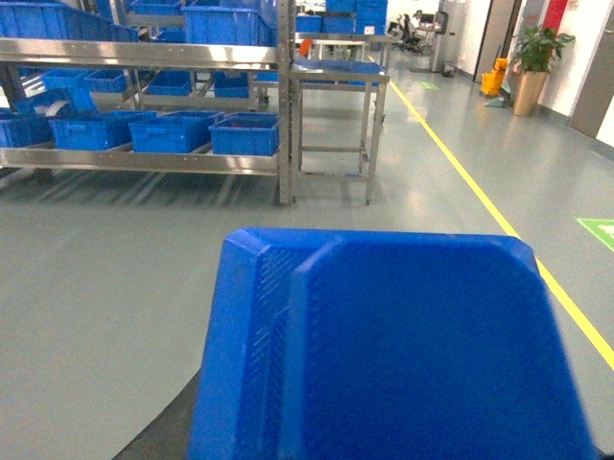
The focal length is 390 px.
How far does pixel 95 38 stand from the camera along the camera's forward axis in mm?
2059

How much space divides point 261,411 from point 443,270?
37 millimetres

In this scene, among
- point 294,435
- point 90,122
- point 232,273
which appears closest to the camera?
point 294,435

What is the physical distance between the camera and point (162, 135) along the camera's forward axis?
212.8 cm

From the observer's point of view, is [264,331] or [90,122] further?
[90,122]

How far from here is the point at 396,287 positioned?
0.206 ft

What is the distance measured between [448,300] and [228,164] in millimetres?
2184

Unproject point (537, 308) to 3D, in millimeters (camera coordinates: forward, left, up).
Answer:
(64, -36, -11)

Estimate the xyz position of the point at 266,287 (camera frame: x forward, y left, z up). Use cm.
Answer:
(7.0, 0.9, -0.9)

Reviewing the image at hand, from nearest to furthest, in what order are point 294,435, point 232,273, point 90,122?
point 294,435 < point 232,273 < point 90,122

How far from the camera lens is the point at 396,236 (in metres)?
0.064

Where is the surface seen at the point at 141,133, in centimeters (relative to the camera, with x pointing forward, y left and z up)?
(212.3, 96.1, 58.5)

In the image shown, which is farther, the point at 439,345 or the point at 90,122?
the point at 90,122

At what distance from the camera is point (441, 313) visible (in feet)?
0.207

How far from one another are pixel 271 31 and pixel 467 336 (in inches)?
98.39

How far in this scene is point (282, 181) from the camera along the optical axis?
2.336m

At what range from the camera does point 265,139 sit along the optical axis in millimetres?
2111

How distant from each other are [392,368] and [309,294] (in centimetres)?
1.8

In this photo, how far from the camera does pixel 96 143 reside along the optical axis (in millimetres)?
2177

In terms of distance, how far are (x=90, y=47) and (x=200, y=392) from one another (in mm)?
2257

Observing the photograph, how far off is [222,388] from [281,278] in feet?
0.072

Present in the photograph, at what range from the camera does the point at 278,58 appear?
1972mm

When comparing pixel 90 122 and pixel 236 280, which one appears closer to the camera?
pixel 236 280
